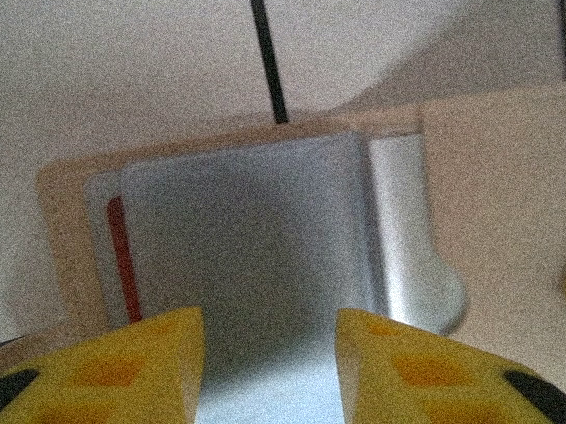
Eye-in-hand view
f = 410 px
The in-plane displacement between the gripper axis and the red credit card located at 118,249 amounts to 37 mm left and 13 mm up.
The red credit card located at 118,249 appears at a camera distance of 99 mm.
